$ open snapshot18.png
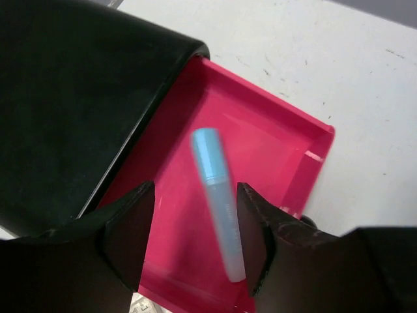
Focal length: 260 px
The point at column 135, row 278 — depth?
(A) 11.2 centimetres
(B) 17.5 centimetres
(A) 11.2 centimetres
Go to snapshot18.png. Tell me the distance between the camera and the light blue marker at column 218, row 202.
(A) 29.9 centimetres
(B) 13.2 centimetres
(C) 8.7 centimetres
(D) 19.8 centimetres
(D) 19.8 centimetres
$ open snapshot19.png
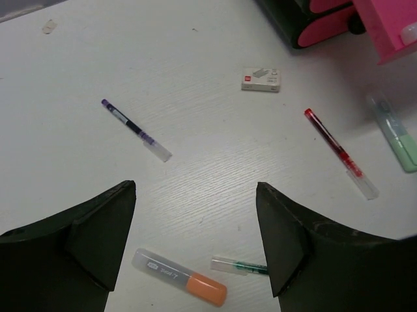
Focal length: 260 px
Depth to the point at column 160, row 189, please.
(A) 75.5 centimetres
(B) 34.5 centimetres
(B) 34.5 centimetres
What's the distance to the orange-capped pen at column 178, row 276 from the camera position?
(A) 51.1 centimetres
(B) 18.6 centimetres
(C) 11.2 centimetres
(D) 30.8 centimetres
(D) 30.8 centimetres
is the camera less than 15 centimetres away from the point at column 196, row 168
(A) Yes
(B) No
(B) No
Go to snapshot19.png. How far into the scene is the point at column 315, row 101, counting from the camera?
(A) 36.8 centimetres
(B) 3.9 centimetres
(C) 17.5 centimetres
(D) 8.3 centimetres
(A) 36.8 centimetres
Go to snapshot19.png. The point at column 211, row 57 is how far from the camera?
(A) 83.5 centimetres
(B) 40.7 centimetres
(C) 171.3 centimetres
(B) 40.7 centimetres
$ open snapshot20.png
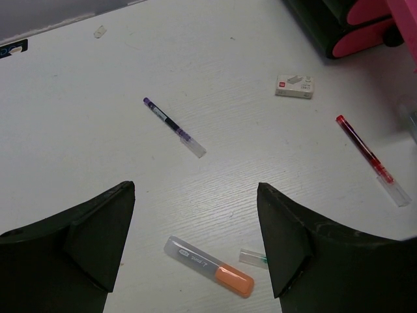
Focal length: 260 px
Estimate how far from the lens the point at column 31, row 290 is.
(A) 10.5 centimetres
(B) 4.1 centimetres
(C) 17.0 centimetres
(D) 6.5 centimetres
(D) 6.5 centimetres
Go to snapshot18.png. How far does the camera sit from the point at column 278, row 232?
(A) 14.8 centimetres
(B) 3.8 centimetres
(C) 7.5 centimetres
(C) 7.5 centimetres
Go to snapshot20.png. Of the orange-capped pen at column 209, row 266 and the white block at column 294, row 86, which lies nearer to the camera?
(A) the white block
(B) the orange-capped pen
(B) the orange-capped pen
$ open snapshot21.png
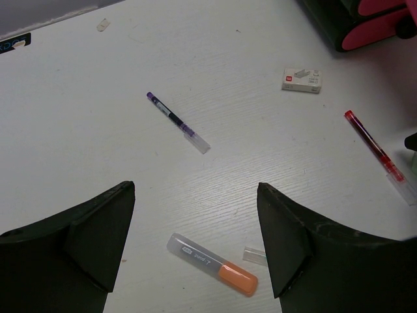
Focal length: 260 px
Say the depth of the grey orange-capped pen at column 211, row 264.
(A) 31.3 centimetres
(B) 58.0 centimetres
(A) 31.3 centimetres
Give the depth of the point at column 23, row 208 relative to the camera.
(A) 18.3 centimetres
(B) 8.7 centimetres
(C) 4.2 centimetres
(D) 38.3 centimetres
(D) 38.3 centimetres
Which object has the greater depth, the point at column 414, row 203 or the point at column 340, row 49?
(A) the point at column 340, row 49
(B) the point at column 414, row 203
(A) the point at column 340, row 49
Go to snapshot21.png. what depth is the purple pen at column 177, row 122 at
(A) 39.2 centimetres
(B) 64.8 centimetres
(A) 39.2 centimetres
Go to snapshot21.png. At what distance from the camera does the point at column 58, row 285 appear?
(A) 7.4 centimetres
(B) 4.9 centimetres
(A) 7.4 centimetres
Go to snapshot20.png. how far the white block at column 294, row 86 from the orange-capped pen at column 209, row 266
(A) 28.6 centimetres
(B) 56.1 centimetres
(A) 28.6 centimetres
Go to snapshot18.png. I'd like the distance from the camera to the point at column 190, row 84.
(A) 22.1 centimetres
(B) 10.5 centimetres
(A) 22.1 centimetres
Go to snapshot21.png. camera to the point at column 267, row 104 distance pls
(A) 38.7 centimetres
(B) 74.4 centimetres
(A) 38.7 centimetres
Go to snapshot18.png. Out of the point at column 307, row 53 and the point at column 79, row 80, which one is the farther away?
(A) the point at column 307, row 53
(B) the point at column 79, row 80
(A) the point at column 307, row 53
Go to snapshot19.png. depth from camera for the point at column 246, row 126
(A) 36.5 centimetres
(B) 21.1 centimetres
(A) 36.5 centimetres
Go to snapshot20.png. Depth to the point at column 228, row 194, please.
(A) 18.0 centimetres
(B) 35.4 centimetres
(B) 35.4 centimetres
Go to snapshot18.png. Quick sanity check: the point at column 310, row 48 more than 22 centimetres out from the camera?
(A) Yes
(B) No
(A) Yes
